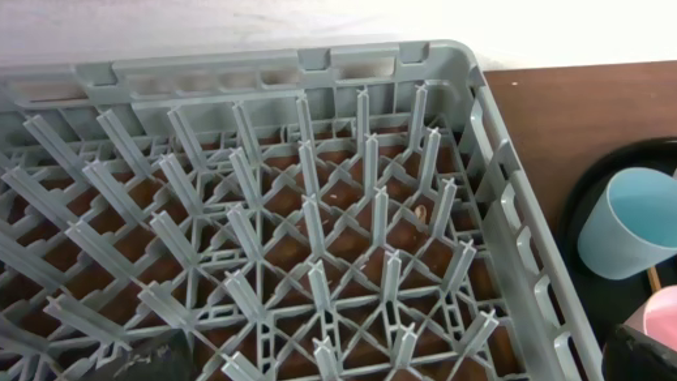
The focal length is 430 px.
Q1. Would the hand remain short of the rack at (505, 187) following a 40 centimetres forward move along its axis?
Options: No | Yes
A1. No

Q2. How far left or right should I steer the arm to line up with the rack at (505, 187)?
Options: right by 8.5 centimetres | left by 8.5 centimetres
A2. right by 8.5 centimetres

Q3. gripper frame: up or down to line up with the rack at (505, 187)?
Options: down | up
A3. down

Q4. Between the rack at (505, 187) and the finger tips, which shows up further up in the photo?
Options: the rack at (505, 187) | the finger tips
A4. the rack at (505, 187)

